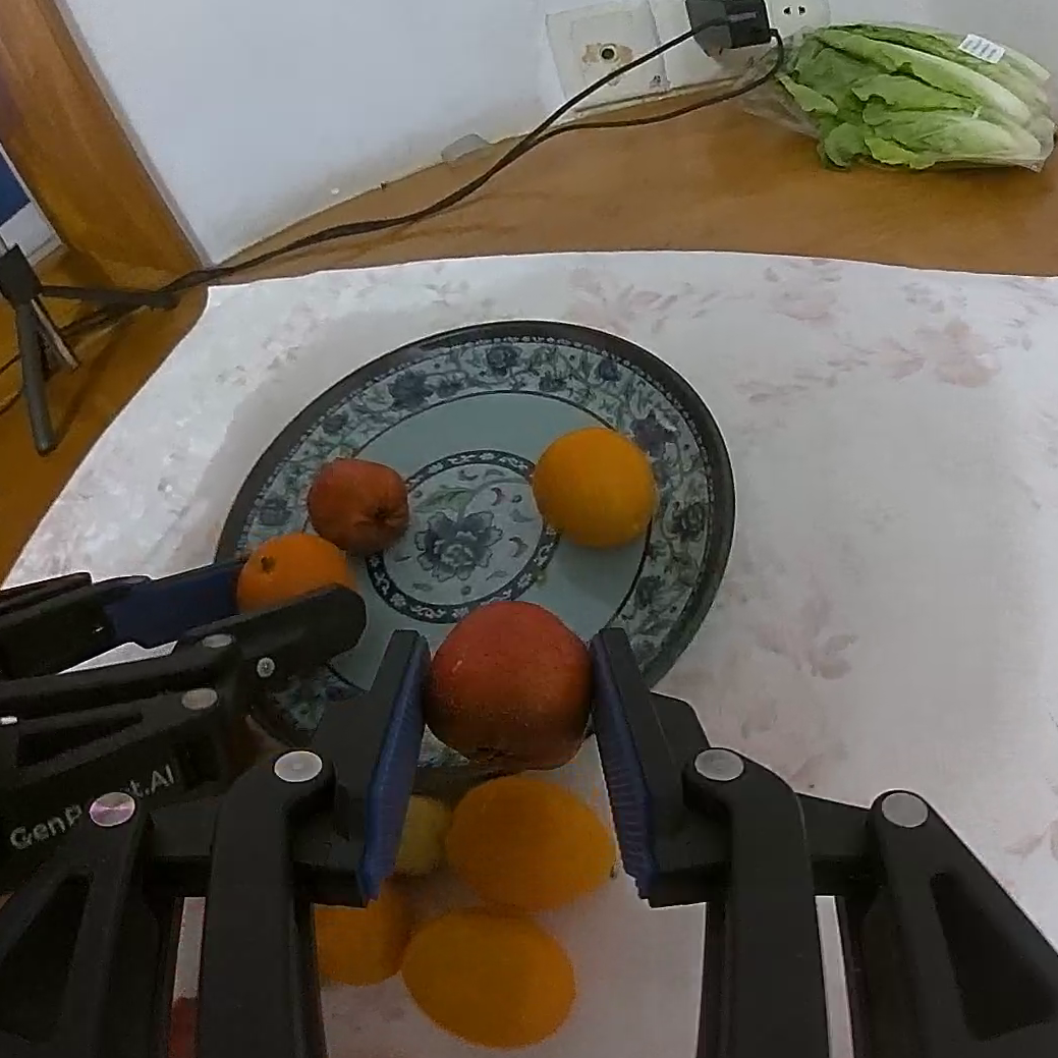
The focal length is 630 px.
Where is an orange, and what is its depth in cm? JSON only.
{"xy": [593, 476], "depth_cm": 17.0}
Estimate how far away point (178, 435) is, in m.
0.300
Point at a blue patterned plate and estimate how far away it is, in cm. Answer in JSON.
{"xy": [462, 411], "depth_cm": 24.1}
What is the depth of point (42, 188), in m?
0.357
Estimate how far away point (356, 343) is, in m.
0.303
